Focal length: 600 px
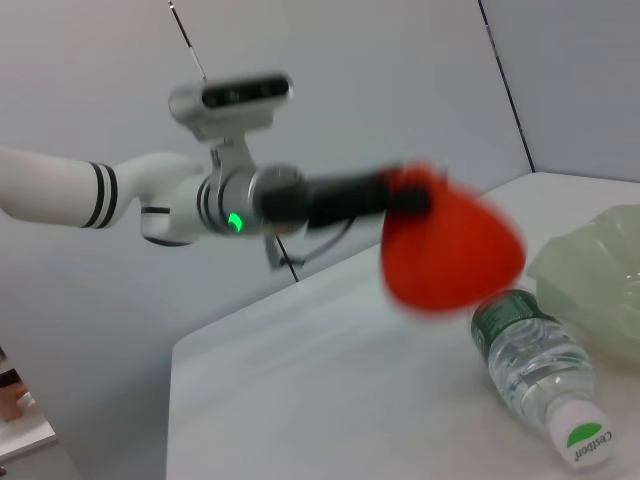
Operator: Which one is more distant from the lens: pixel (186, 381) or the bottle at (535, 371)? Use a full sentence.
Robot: Checking pixel (186, 381) against the bottle at (535, 371), the farther from the camera turns out to be pixel (186, 381).
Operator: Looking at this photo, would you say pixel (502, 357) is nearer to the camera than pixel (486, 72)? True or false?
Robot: true
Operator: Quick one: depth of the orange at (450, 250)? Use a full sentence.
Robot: The orange at (450, 250) appears at a camera distance of 14.8 inches.
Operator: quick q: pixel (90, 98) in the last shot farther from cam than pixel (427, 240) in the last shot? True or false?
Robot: true
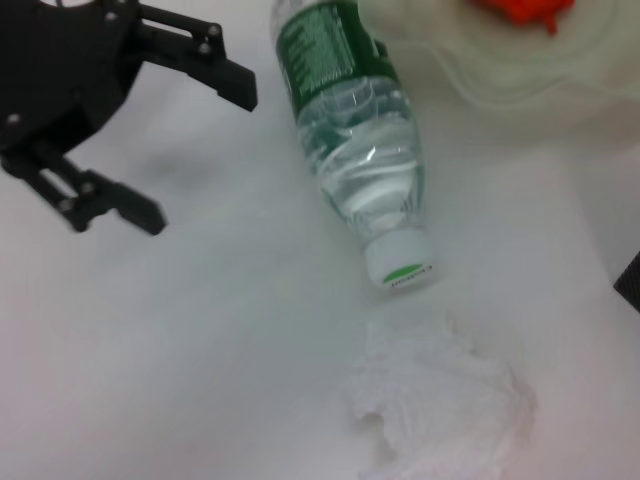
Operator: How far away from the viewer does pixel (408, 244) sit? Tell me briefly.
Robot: The photo places pixel (408, 244) at a depth of 10.6 inches.
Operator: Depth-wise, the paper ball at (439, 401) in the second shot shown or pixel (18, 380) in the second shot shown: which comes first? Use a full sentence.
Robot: Weighing the paper ball at (439, 401) in the second shot shown against pixel (18, 380) in the second shot shown for camera distance, the nearer is the paper ball at (439, 401) in the second shot shown.
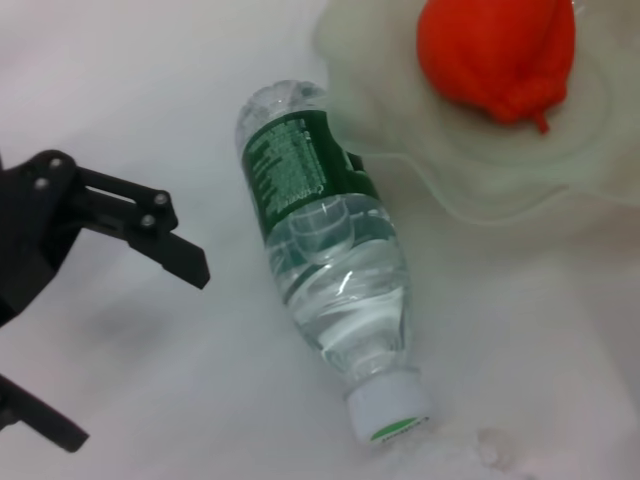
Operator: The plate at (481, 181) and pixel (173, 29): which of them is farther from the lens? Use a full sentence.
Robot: Of the plate at (481, 181) and pixel (173, 29), the camera is farther from pixel (173, 29).
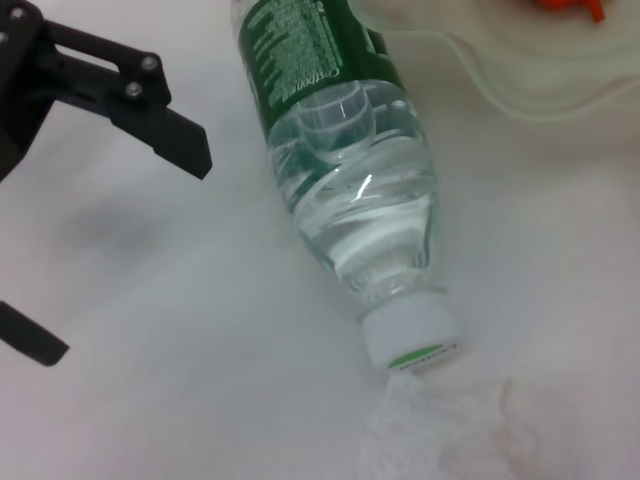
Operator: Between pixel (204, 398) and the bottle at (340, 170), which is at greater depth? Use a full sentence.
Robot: Of pixel (204, 398) and the bottle at (340, 170), the camera is farther from pixel (204, 398).
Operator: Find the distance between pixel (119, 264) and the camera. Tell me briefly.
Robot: The distance from the camera to pixel (119, 264) is 10.5 inches.
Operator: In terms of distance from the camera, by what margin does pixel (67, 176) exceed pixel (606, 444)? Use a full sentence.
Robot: The distance from the camera to pixel (67, 176) exceeds that to pixel (606, 444) by 3.4 inches.
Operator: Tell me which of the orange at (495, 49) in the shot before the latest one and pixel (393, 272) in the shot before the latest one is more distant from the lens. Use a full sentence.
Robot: Of the two, the orange at (495, 49) in the shot before the latest one and pixel (393, 272) in the shot before the latest one, the farther is the orange at (495, 49) in the shot before the latest one.
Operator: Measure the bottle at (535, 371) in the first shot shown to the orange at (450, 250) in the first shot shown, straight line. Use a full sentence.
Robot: The orange at (450, 250) in the first shot shown lies at a distance from the bottle at (535, 371) in the first shot shown of about 3.4 inches.
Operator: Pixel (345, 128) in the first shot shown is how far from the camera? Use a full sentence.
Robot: In camera coordinates, pixel (345, 128) in the first shot shown has a depth of 33.1 inches.
